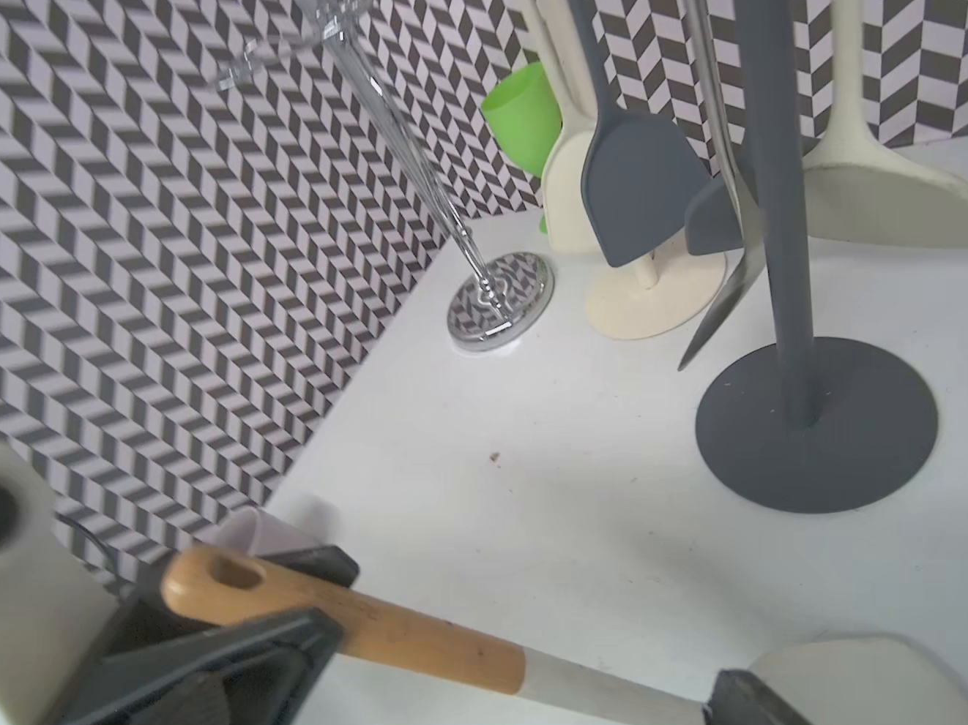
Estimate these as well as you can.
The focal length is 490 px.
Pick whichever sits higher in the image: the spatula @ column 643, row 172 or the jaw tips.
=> The spatula @ column 643, row 172 is higher in the image.
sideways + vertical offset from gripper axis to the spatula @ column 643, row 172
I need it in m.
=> Move the gripper 0.158m right and 0.068m up.
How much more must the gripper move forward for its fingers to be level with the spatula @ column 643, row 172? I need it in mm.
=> 354mm ahead.
